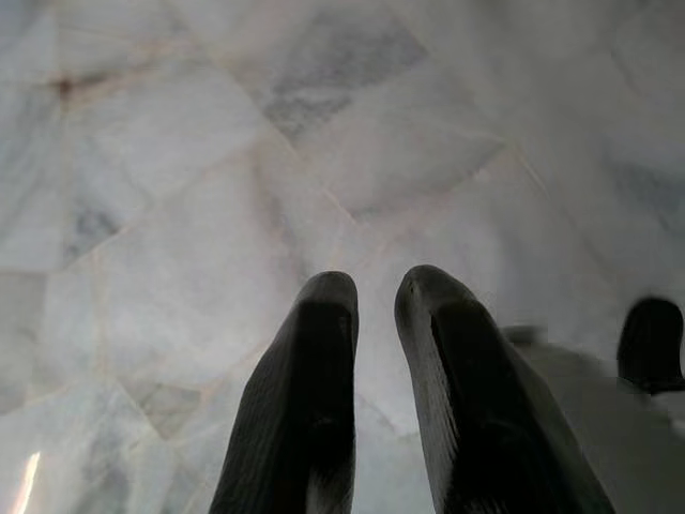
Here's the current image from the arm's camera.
Question: please estimate depth for the pale marble floor at (x=213, y=160)
Report lengths in centimeters. Tell me briefly.
Answer: Close to 70.5 centimetres.

Question: What is the depth value of the surface at (x=91, y=46)? Report lengths in centimeters. Tell me briefly.
Answer: Somewhere near 80.6 centimetres.

Question: How much distance separates the camera from the surface at (x=208, y=221)? Report lengths in centimeters. Tell me briefly.
Answer: Depth: 70.1 centimetres.

Question: How far is the surface at (x=371, y=58) from me, looking through this camera? Report lengths in centimeters. Tell me briefly.
Answer: Looks like 67.0 centimetres.

Question: Tell me the distance from the viewpoint to the surface at (x=37, y=147). Report lengths in centimeters. Tell me briefly.
Answer: 79.4 centimetres from the camera.

Question: the depth at the surface at (x=216, y=202)? Report lengths in centimeters. Tell me briefly.
Answer: 69.9 centimetres or so.

Question: Check whether the distance from the camera to the surface at (x=424, y=150) exceeds 43 centimetres. Write 1 for yes and 0 for no.
Answer: 1

